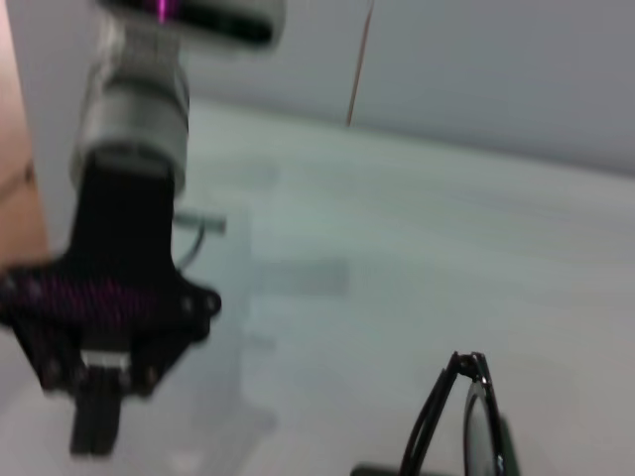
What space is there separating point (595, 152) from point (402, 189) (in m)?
0.27

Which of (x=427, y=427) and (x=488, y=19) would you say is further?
(x=488, y=19)

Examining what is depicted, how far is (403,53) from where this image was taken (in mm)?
682

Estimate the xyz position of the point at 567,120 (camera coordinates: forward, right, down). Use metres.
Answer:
(0.720, 0.288, -0.142)

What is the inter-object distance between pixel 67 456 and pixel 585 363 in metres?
0.39

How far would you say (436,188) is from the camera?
0.67 meters

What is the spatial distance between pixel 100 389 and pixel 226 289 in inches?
7.84

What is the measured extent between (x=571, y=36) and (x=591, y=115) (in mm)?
105

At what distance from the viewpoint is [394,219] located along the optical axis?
608mm

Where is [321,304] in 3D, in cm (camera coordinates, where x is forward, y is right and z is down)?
(48.8, -0.2, 5.3)

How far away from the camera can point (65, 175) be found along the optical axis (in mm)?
852

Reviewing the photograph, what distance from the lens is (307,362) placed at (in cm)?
43.7

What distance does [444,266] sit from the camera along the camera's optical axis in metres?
0.56

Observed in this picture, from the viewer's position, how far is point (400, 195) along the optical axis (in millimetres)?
647

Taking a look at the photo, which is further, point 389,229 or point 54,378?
point 389,229

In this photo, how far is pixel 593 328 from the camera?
0.53 m

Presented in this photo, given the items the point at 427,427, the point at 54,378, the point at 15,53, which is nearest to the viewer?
the point at 54,378

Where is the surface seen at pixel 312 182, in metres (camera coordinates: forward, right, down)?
(0.636, -0.013, -0.060)

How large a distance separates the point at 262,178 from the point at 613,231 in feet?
1.27

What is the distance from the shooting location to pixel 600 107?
70.6cm

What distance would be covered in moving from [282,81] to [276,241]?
256 millimetres

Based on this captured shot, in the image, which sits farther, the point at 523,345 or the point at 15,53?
the point at 15,53

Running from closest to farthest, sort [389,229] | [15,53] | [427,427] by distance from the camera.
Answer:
[427,427] < [389,229] < [15,53]
